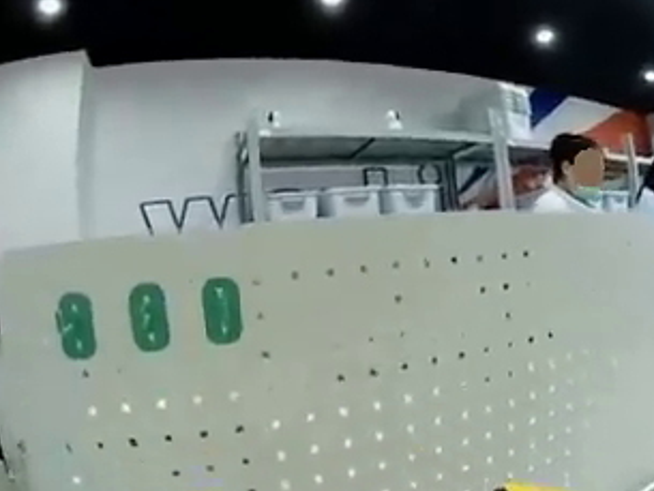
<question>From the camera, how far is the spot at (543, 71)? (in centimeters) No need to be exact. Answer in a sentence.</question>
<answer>The spot at (543, 71) has a depth from the camera of 350 cm.</answer>
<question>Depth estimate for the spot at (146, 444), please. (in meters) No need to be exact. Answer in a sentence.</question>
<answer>Along the camera's viewing axis, the spot at (146, 444) is 0.28 m out.</answer>
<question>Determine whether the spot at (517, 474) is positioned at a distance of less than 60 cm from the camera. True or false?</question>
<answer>True.</answer>
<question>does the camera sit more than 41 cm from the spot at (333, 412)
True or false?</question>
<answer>False.</answer>
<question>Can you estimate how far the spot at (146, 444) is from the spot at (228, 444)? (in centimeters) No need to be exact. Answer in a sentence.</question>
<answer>The 3D distance between the spot at (228, 444) and the spot at (146, 444) comes to 6 cm.</answer>
